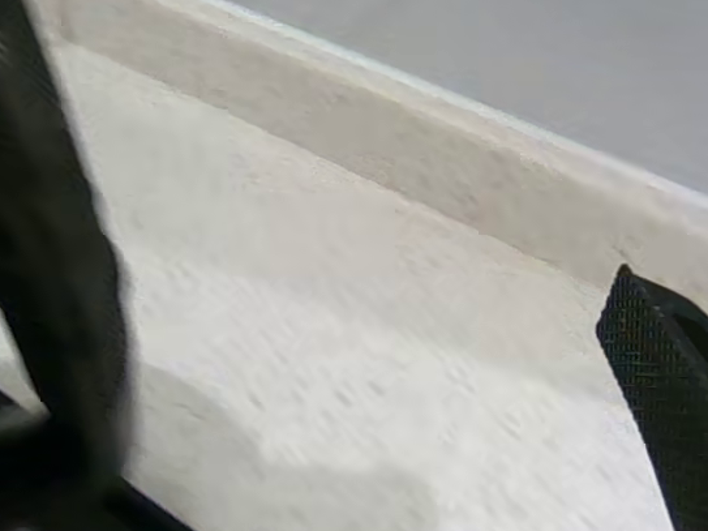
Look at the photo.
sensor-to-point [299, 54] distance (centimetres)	38.1
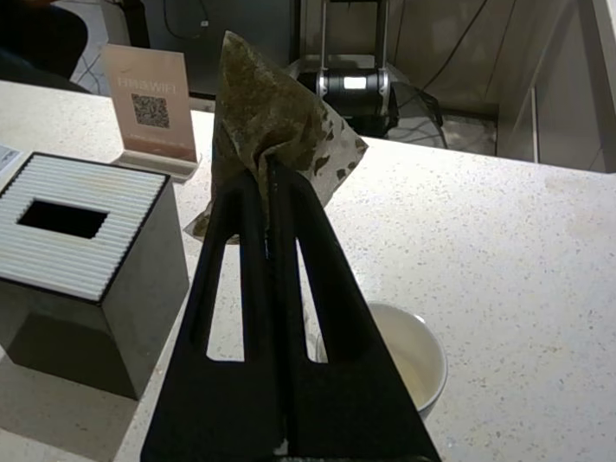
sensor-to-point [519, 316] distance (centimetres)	55.1
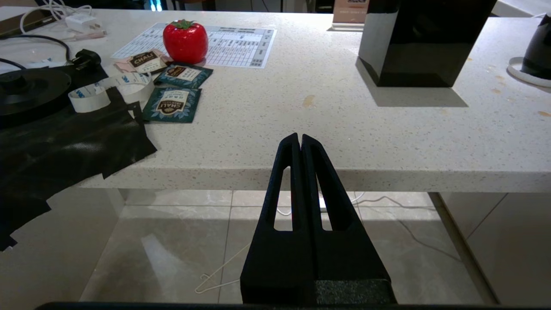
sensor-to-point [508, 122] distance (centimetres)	40.3
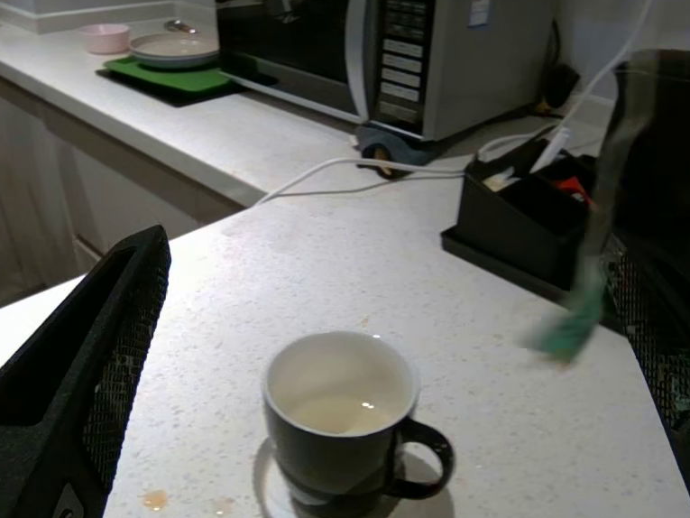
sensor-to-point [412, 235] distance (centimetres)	66.9
